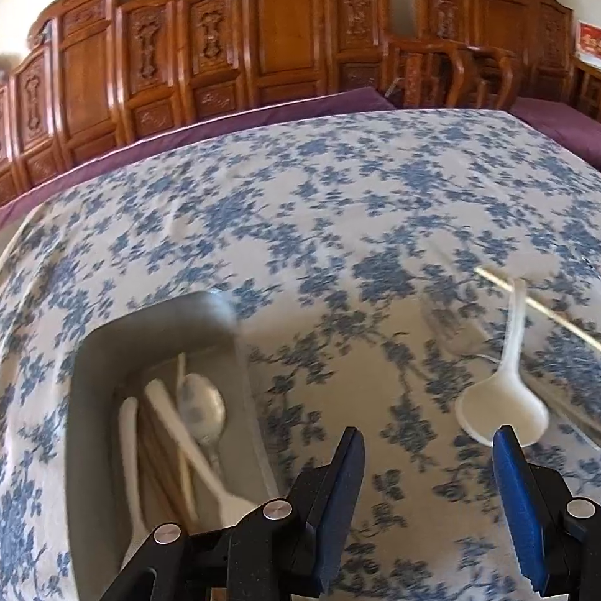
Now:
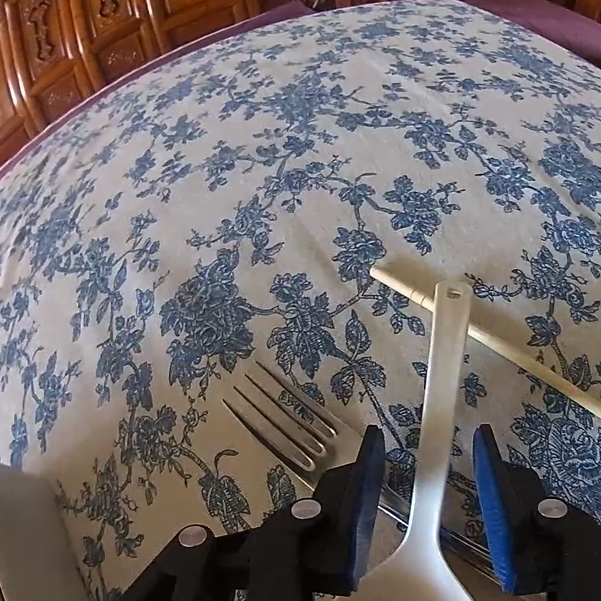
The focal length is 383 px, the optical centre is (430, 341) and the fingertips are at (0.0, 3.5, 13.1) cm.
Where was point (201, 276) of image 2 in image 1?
[376, 257]
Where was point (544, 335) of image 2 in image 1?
[560, 307]
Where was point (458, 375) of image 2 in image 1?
[522, 310]
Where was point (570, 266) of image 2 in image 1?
[574, 281]
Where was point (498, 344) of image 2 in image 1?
[539, 306]
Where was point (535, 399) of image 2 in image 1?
[556, 330]
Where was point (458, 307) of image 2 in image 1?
[521, 289]
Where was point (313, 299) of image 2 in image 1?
[446, 277]
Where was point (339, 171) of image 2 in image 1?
[450, 222]
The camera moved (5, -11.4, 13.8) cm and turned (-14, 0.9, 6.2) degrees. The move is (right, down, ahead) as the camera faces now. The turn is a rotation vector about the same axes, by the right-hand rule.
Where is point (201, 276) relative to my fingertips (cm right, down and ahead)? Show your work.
Same point in image 1: (376, 257)
Lens distortion: too large to triangulate
Depth ≈ 16.4 cm
Right of the camera ≈ -11.4 cm
Down from the camera ≈ -3.2 cm
Offset = (right, down, depth) - fingertips = (-11.4, -3.2, 16.4) - (0.0, 3.5, 13.1) = (-11.4, -6.7, 3.3) cm
If I closed now, would that point be between the fingertips? no
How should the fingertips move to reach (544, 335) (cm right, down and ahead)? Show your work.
Same point in image 1: (560, 307)
Lens distortion: small
Without the rotation = (560, 307) rotated by (14, -0.9, -6.2) degrees = (551, 195)
Parallax in y = 195 - 335 = -140 px
Pixels from centre = 195 - 341 = -146 px
Depth = (focal length · move down - pixels from centre · move ahead) / parallax = (383 · (-11.4) - (-146) · 13.8) / (-140) = (-4366.2 - (-2014.8)) / (-140) = -2351.4 / (-140) = 16.8 cm
Right of the camera ≈ 5.2 cm
Down from the camera ≈ -0.3 cm
Offset = (right, down, depth) - fingertips = (5.2, -0.3, 16.8) - (0.0, 3.5, 13.1) = (5.2, -3.8, 3.7) cm
If I closed now, would that point be between the fingertips? no
